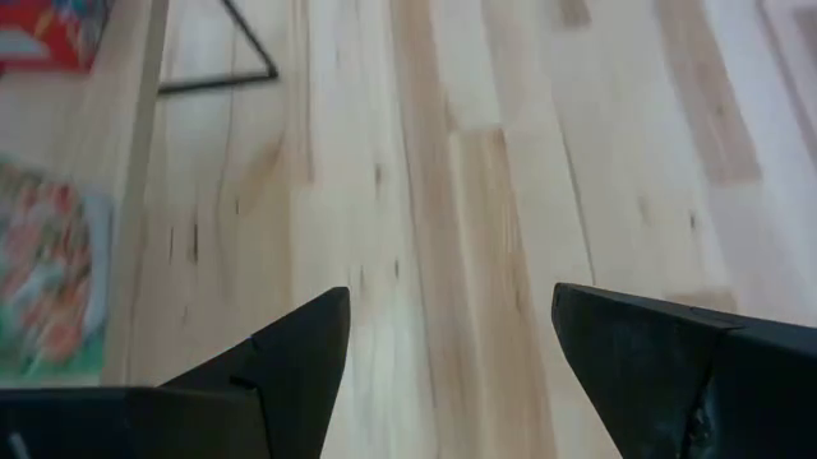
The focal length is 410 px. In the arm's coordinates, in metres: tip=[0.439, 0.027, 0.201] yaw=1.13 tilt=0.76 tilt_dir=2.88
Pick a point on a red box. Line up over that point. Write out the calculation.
Red box: pixel (49, 27)
Going straight down, the gripper lands at: (475, 368)
Error right in the image ≈ -0.173 m
Error up in the image ≈ 0.130 m
Image right, in the arm's axes = (cos(yaw), sin(yaw)) = (cos(1.13), sin(1.13)) = (0.427, 0.904)
Image up, in the arm's axes = (-sin(yaw), cos(yaw)) = (-0.904, 0.427)
Move = error right × image right + error up × image up = -0.173 × (0.427, 0.904) + 0.130 × (-0.904, 0.427) = (-0.191, -0.101) m
Goal = tip + move = (0.439, 0.027) + (-0.191, -0.101) = (0.248, -0.074) m
Distance to move = √((-0.191)² + (-0.101)²) = 0.216 m
Already lined up (within 0.02 m)? 0.216 ≥ 0.02, so no
